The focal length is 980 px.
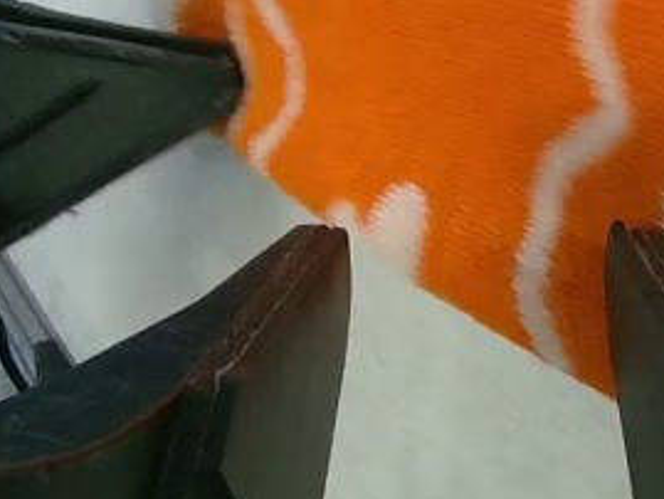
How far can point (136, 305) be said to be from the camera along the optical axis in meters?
0.44

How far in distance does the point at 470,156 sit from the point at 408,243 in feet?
0.09

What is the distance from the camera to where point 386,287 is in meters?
0.24

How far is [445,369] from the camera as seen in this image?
22.2 cm

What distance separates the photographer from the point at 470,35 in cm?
16.6

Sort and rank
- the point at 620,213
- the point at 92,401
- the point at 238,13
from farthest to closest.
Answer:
the point at 238,13, the point at 620,213, the point at 92,401

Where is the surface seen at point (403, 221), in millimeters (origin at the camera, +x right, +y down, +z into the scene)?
(14, -6, 194)

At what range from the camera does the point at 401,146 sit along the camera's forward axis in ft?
0.63

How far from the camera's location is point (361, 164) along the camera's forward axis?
205 mm

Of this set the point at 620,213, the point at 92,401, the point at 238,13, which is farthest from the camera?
the point at 238,13

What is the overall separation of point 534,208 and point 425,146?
3.2cm

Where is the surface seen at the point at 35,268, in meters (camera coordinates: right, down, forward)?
(-0.177, 0.009, 0.627)

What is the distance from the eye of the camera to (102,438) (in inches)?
2.85

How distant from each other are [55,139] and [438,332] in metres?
0.12

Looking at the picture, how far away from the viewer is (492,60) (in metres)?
0.16

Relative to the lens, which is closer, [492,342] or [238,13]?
[492,342]

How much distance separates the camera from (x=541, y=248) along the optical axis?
0.526 feet

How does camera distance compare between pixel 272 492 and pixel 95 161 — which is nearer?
pixel 272 492

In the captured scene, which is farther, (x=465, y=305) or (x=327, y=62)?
(x=327, y=62)

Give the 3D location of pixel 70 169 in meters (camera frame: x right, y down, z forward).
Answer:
(-0.068, -0.022, 0.270)

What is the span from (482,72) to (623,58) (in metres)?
0.03

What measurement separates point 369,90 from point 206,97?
7.4 centimetres

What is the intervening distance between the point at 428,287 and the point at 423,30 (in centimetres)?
4.9
